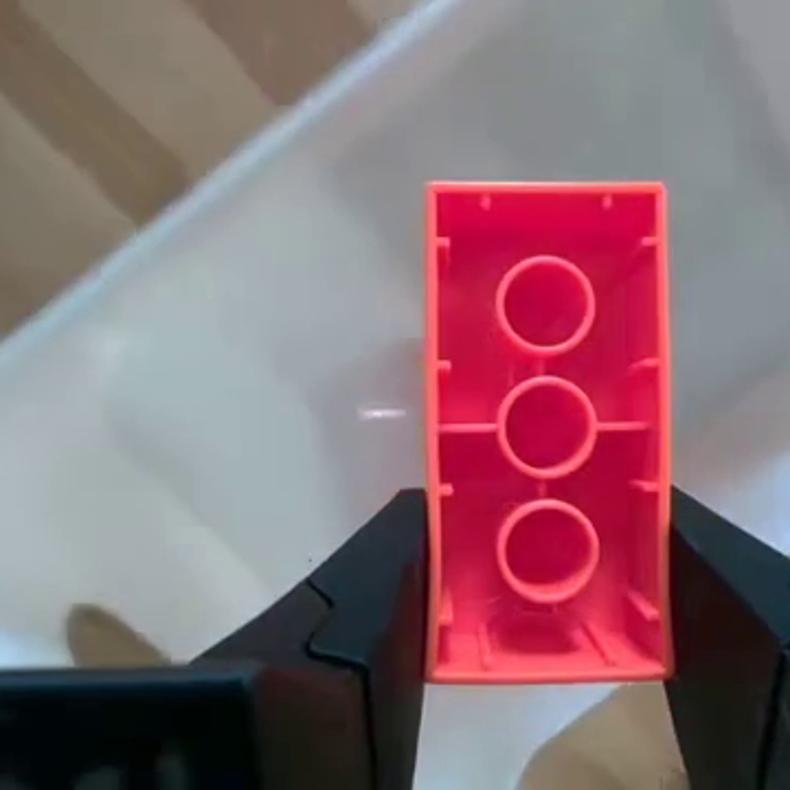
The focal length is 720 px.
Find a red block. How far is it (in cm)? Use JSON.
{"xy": [545, 418], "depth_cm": 9.4}
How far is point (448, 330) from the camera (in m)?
0.096
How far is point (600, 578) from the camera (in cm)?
9.5
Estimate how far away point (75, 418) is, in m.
0.180
